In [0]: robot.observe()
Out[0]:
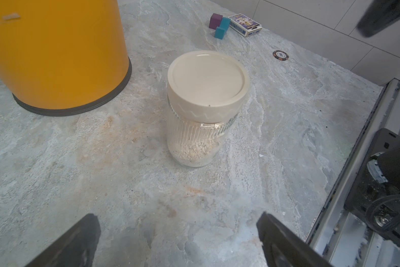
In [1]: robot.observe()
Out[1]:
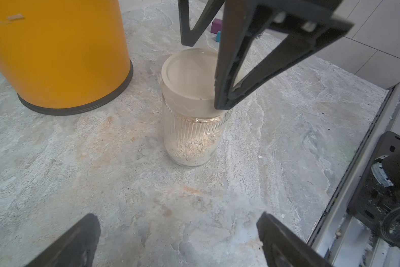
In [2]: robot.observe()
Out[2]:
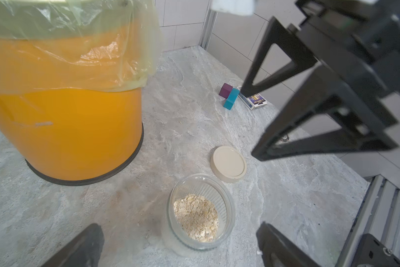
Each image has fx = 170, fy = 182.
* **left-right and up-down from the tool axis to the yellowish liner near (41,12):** left: 0.098 meters; up: 0.107 meters
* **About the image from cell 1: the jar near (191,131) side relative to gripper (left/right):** right
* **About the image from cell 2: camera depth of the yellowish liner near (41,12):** 0.115 meters
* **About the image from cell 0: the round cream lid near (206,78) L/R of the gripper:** right
